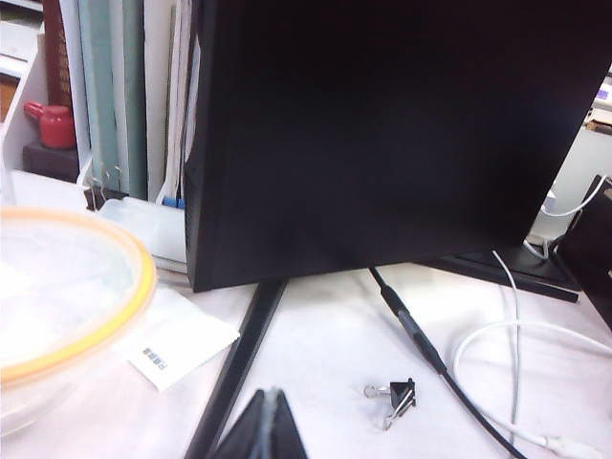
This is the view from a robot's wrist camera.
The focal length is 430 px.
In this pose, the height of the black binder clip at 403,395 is 24 millimetres.
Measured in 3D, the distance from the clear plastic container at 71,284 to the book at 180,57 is 187 millimetres.
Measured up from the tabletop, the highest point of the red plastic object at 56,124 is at 112 millimetres.
